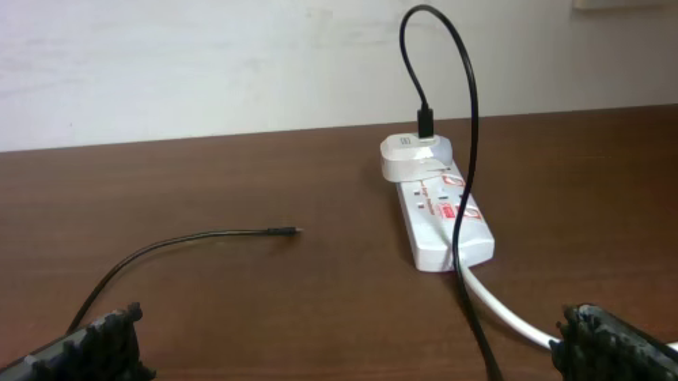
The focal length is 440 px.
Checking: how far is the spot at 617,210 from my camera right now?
Around 41.1 cm.
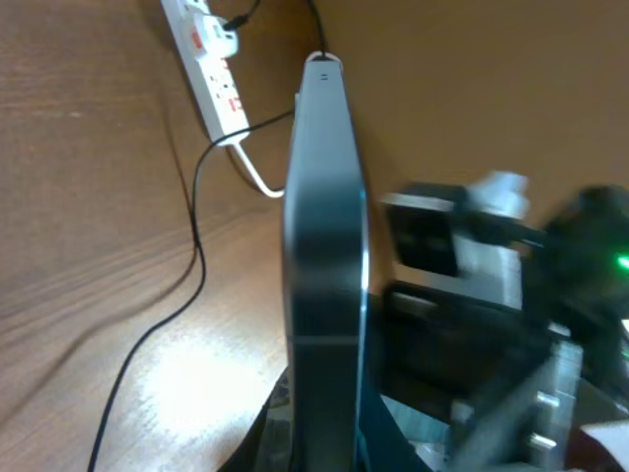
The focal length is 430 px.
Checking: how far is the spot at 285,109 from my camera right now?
Around 72.9 cm.
